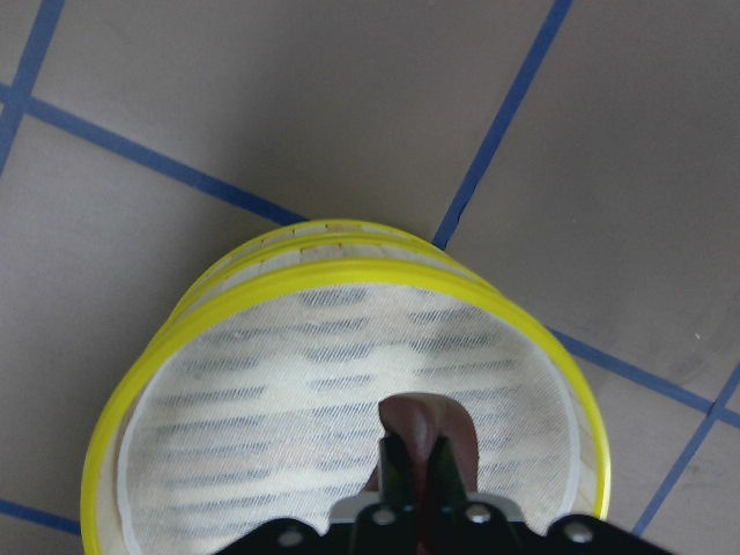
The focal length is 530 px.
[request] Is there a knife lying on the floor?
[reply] No, there isn't one.
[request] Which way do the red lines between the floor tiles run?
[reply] The lines between the floor tiles are blue, not red, and they run diagonally across the photo.
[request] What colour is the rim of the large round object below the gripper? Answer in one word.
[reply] Yellow
[request] How much distance separates the camera from the spot at (430,433)?
[reply] 0.151 metres.
